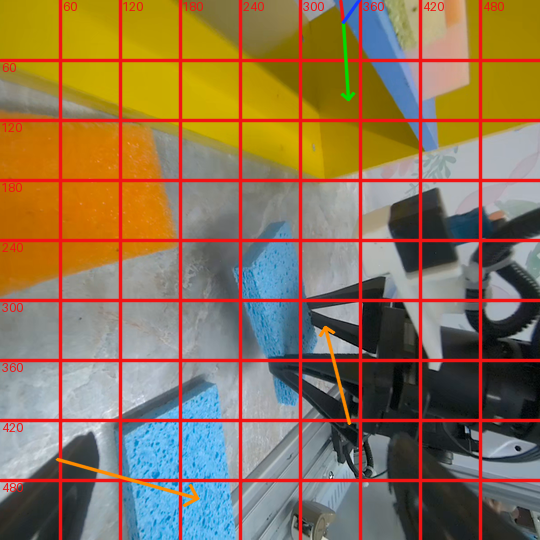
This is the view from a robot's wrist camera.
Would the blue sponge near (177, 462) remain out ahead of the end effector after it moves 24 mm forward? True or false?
true
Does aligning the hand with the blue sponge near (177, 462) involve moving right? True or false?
false
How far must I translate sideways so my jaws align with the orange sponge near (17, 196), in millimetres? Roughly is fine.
93 mm left
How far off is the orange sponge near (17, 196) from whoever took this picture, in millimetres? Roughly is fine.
approximately 127 mm
